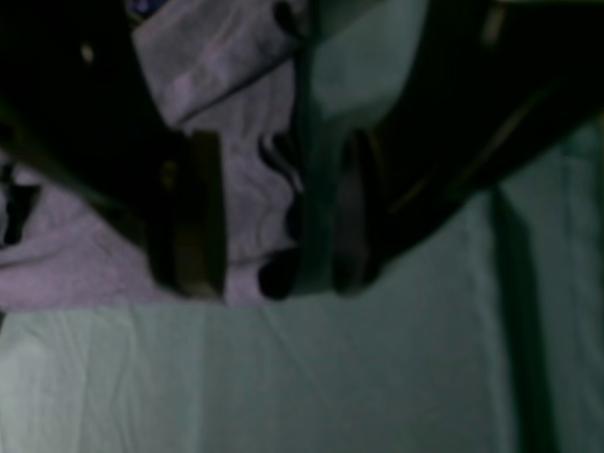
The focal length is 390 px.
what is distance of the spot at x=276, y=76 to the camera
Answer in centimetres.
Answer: 21 cm
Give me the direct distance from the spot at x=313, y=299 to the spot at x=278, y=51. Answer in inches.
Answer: 5 in
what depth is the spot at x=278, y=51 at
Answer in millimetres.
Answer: 198 mm
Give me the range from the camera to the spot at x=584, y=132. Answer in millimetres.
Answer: 133 mm
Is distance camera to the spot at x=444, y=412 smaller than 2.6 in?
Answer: no
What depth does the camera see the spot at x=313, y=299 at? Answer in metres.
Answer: 0.18 m
